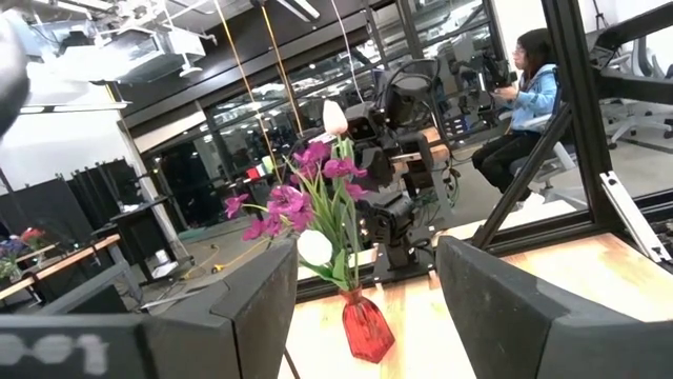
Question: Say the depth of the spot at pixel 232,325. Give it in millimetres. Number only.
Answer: 58

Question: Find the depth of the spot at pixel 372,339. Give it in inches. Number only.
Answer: 19

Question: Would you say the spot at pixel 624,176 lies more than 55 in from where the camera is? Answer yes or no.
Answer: Yes.

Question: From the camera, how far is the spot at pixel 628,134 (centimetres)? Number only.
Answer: 303

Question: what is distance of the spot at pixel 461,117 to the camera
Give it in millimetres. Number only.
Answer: 2447

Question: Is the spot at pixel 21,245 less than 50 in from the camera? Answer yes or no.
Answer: No.

